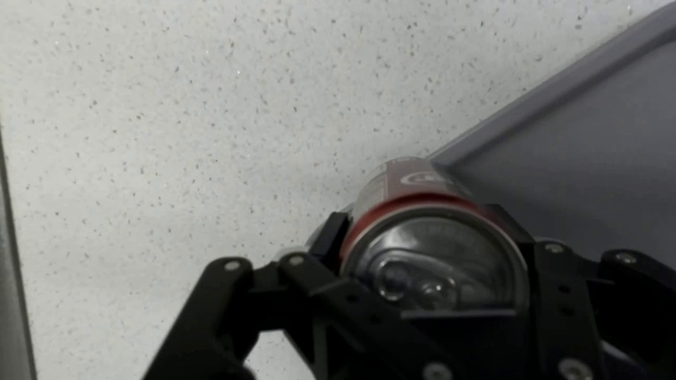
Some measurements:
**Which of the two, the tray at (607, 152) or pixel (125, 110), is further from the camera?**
Pixel (125, 110).

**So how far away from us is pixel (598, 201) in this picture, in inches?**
8.6 in.

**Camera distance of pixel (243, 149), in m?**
0.244 m.

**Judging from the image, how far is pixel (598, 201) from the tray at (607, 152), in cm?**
2.8 cm.

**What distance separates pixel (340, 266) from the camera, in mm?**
124 mm.

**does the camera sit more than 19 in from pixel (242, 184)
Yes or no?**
No.

